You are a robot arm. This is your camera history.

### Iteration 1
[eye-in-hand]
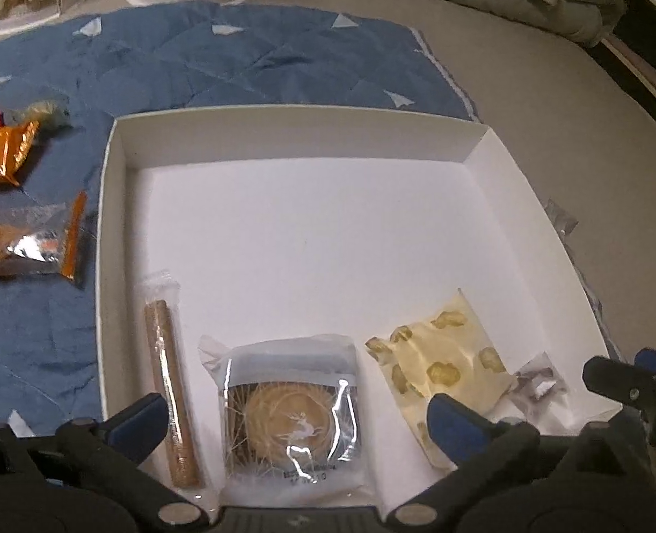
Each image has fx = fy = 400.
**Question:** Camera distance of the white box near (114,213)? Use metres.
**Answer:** 0.22 meters

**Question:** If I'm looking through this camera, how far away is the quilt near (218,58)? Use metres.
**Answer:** 0.37 meters

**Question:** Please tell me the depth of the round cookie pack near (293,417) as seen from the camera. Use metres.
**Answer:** 0.19 meters


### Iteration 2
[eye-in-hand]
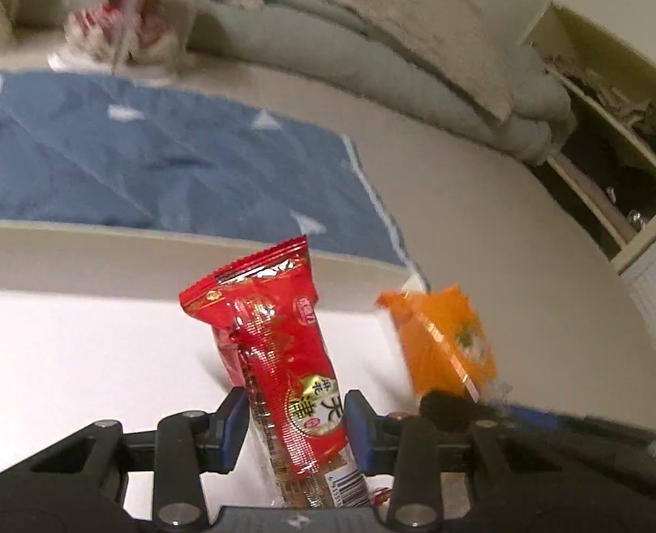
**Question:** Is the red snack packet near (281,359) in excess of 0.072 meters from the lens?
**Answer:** Yes

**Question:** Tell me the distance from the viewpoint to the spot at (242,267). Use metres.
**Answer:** 0.14 meters


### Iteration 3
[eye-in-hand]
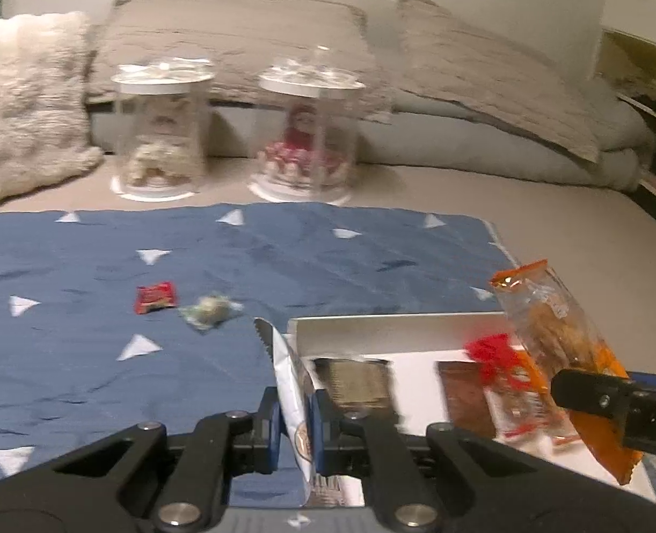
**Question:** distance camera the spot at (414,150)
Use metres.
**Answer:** 0.95 meters

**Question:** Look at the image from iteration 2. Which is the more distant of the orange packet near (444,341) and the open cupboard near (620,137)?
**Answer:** The open cupboard

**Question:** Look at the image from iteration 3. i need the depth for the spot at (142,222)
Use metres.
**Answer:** 0.55 meters

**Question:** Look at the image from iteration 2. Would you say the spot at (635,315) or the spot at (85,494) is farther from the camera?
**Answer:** The spot at (635,315)

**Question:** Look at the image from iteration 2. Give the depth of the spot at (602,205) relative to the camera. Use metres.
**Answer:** 1.07 meters

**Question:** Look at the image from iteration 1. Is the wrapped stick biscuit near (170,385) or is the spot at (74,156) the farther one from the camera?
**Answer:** The spot at (74,156)

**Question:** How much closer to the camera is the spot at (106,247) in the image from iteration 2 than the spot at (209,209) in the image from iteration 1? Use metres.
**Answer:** 0.08 meters

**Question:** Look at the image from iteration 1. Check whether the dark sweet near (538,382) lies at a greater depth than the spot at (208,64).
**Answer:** No

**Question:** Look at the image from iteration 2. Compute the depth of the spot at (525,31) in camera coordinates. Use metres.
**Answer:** 1.23 meters

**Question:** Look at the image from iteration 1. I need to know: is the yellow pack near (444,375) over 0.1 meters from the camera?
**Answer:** Yes

